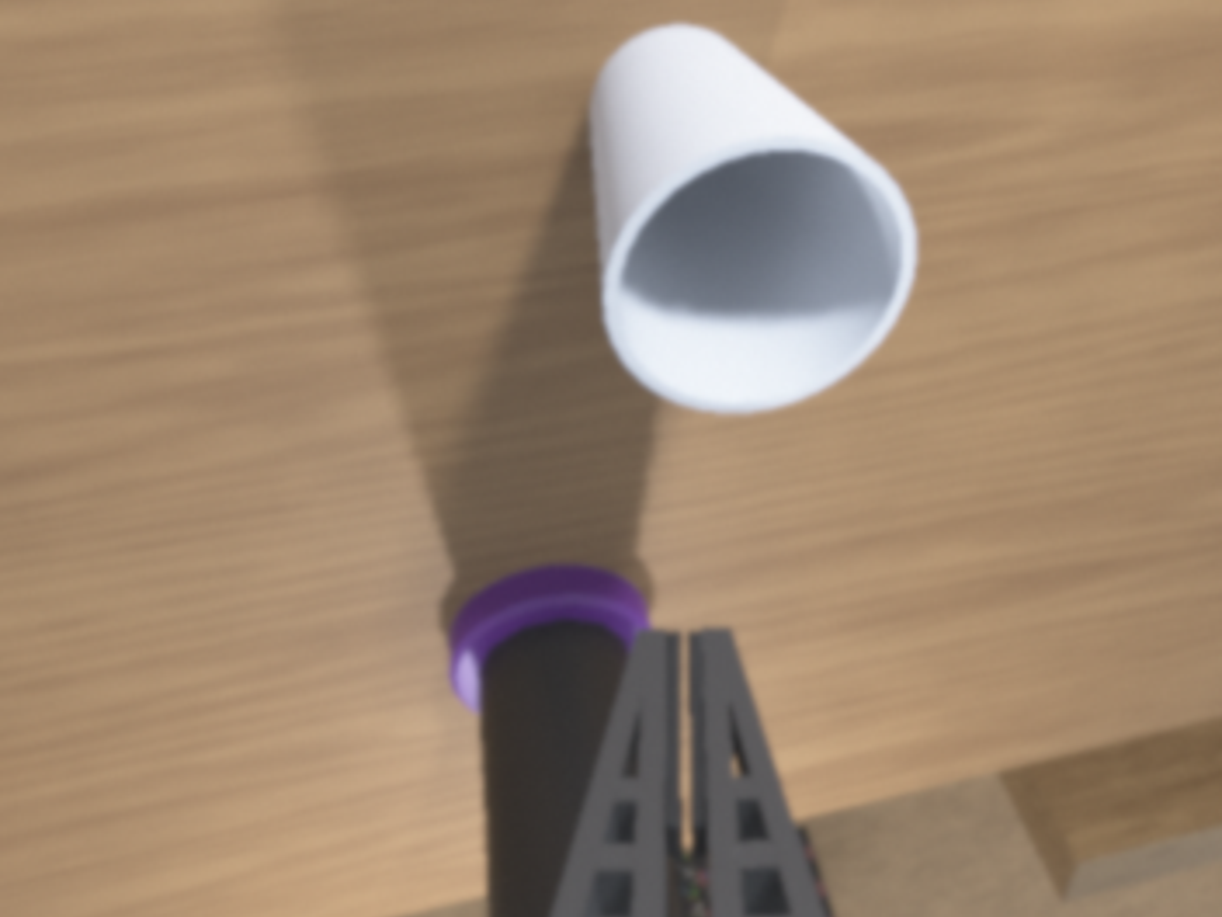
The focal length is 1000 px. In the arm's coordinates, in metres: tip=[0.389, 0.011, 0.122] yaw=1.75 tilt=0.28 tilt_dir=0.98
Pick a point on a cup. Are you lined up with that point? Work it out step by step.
Cup: pixel (741, 237)
Spot straight below the gripper: (536, 77)
Error right in the image ~ 0.054 m
Error up in the image ~ -0.039 m
Image right, in the arm's axes = (cos(yaw), sin(yaw)) = (cos(1.75), sin(1.75)) = (-0.178, 0.984)
Image up, in the arm's axes = (-sin(yaw), cos(yaw)) = (-0.984, -0.178)
Move = error right * image right + error up * image up = 0.054 * (-0.178, 0.984) + (-0.039) * (-0.984, -0.178) = (0.029, 0.060) m
New position = tip + move = (0.389, 0.011) + (0.029, 0.060) = (0.418, 0.071) m
Length of the move = sqrt(0.029**2 + 0.060**2) = 0.067 m
Lined up (within 0.02 m)? 0.067 >= 0.02, so no
